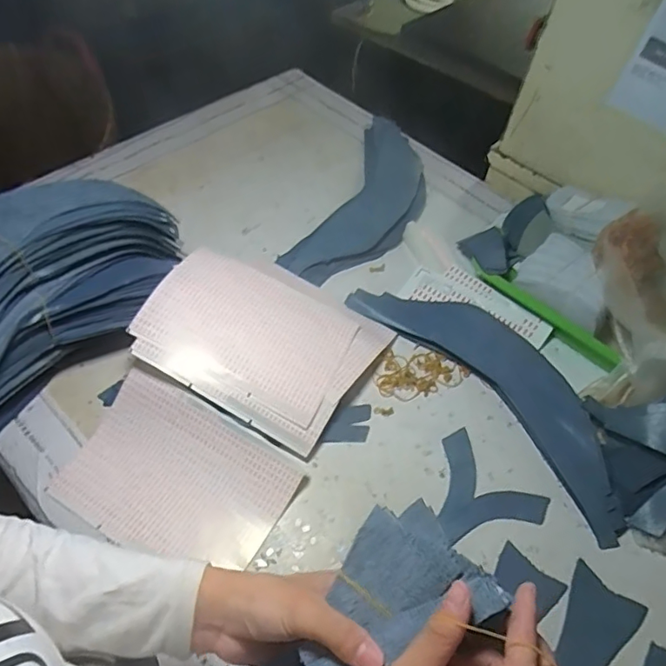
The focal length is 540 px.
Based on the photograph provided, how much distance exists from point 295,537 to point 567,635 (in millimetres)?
252

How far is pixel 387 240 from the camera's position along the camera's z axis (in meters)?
0.721

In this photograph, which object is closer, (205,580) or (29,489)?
(205,580)

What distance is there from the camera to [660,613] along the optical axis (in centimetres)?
48.3

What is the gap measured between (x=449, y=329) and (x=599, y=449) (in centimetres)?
20.3

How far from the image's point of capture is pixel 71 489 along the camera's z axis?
50.8 centimetres

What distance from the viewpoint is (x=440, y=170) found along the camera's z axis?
2.702ft

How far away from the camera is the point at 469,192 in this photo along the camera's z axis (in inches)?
31.82

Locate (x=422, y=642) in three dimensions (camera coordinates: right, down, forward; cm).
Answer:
(4.5, 15.4, 26.6)

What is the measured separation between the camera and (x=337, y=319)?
23.97 inches

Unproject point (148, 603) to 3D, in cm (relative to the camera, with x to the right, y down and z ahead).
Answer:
(-11.0, 16.2, 32.0)

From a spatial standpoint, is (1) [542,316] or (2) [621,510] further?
(1) [542,316]

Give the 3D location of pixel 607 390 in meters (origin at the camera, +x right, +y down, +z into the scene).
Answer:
(0.301, 0.063, 0.589)

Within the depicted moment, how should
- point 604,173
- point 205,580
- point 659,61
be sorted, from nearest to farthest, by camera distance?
1. point 205,580
2. point 659,61
3. point 604,173

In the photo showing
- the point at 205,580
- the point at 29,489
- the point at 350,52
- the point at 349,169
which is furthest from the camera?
the point at 350,52

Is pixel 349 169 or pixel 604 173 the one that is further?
pixel 349 169

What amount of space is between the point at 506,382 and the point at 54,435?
481 millimetres

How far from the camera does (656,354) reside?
0.517 meters

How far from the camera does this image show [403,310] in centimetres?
65.5

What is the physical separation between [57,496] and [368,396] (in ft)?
1.049

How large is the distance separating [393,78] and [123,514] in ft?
3.049

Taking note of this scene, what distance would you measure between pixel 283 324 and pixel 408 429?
0.572ft

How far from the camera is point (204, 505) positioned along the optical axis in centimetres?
50.8
